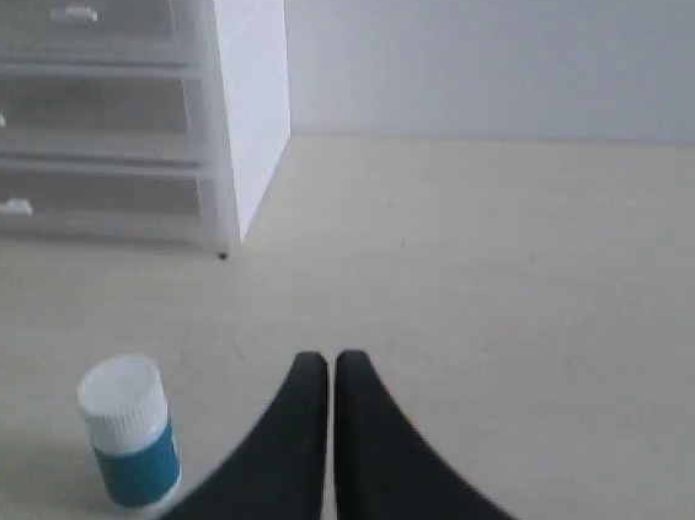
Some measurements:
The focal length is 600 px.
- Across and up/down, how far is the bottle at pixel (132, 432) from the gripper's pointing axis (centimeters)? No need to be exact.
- The in-plane displacement from the gripper axis to the bottle at pixel (132, 432) amounts to 9 centimeters left and 11 centimeters down.
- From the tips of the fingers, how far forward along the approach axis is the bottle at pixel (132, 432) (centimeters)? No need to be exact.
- 12 centimeters ahead.
